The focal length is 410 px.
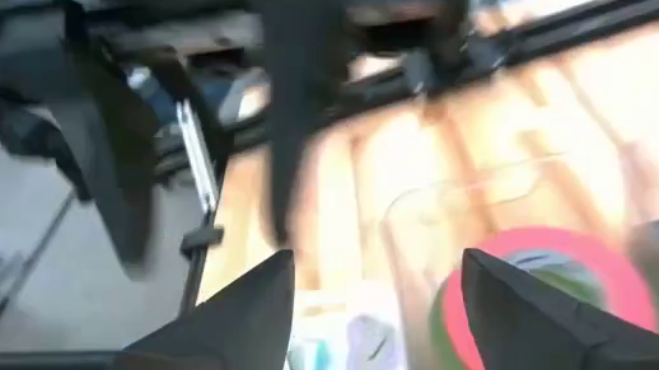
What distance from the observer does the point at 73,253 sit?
1.94 metres

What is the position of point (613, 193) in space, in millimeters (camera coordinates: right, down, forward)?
(262, 8, 368)

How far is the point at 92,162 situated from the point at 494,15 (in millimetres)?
635

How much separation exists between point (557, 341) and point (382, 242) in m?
0.36

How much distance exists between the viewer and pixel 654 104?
42.3 cm

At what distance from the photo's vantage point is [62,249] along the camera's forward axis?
2.00 m

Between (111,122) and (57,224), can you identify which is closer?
(111,122)

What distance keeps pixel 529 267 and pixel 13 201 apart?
269.2 cm

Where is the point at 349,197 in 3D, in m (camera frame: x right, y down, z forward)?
(0.024, 0.015, 0.485)

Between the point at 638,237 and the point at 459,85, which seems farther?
the point at 459,85

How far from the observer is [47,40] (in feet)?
0.42

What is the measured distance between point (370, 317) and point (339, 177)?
0.724 feet

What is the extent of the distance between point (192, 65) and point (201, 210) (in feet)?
1.55

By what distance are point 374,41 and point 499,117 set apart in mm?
390

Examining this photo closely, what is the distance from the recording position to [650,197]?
0.35 meters

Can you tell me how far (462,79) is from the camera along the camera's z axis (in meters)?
0.55

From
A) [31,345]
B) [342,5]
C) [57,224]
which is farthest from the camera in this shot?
[57,224]

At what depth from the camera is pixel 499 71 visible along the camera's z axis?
0.55 m

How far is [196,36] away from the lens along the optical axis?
137 mm

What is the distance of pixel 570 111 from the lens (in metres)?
0.46

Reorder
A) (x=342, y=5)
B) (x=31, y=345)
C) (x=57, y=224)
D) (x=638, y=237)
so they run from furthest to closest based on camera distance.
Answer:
(x=57, y=224) → (x=31, y=345) → (x=638, y=237) → (x=342, y=5)

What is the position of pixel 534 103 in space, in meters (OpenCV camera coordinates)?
(0.245, -0.097, 0.485)

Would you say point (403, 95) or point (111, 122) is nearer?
point (111, 122)
